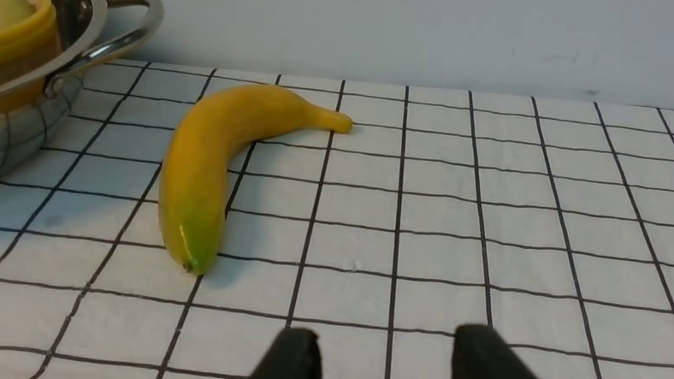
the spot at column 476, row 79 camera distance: 594 mm
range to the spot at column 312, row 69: 601 mm
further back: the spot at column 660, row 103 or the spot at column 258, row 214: the spot at column 660, row 103
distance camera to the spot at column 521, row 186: 483 mm
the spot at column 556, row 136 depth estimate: 542 mm
